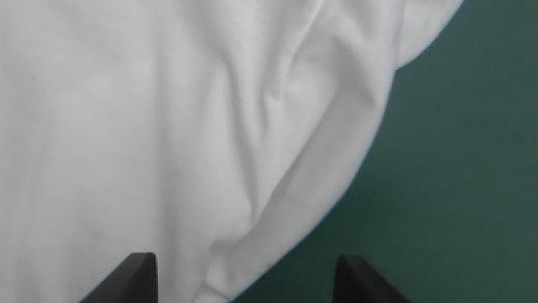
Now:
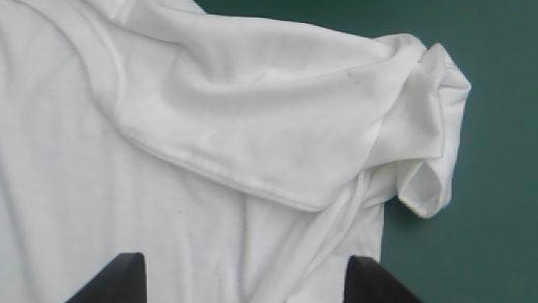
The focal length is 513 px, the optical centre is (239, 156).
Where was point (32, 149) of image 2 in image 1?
out of view
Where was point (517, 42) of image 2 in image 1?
out of view
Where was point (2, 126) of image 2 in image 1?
out of view
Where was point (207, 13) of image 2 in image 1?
out of view
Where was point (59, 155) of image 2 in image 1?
out of view
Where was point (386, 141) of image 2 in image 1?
out of view
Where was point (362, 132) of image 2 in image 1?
out of view
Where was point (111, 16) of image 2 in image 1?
out of view
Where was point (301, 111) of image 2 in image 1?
out of view
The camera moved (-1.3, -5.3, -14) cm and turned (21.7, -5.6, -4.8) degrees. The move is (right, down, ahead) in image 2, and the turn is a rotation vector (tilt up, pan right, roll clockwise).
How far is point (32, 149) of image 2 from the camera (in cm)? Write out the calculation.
In image 1: out of view, so can't triangulate
Depth by eye ≈ 37.1 cm
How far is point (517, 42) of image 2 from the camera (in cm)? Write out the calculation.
In image 1: out of view, so can't triangulate
Depth by eye ≈ 34.4 cm
